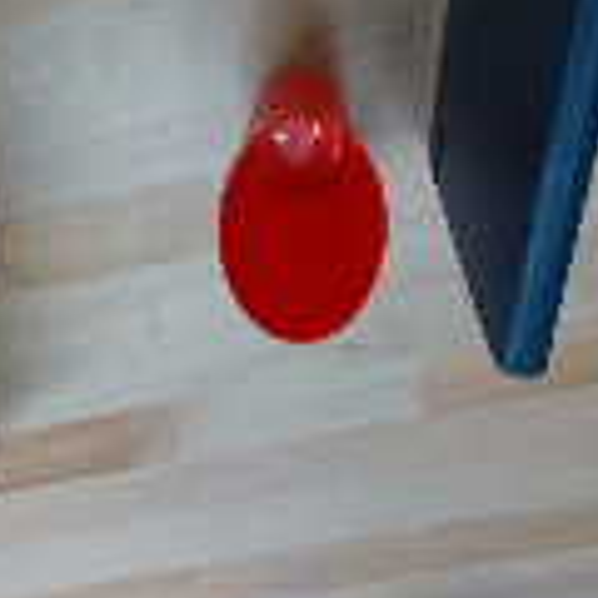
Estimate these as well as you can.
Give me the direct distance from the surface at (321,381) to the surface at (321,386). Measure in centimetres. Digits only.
0.3

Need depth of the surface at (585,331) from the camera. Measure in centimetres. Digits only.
40.4

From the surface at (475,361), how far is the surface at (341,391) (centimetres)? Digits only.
8.9

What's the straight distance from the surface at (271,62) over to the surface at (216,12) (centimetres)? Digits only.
3.4

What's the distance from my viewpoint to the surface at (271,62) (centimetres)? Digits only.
33.1

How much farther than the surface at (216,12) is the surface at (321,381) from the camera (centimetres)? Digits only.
9.0

